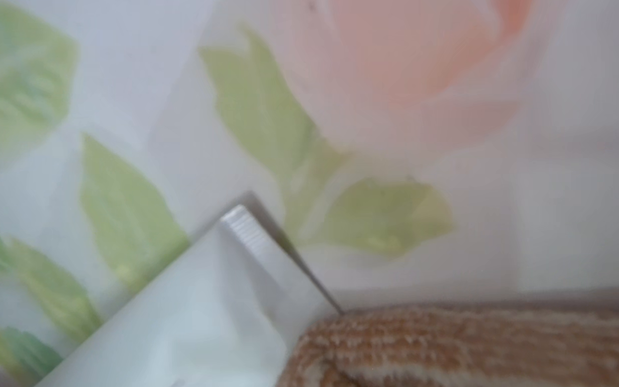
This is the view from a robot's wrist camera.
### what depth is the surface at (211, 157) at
73 millimeters.

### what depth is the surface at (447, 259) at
67 millimeters.

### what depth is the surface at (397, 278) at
73 millimeters.

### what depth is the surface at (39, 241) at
101 millimeters.

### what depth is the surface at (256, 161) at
70 millimeters.

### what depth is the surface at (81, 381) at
101 millimeters.

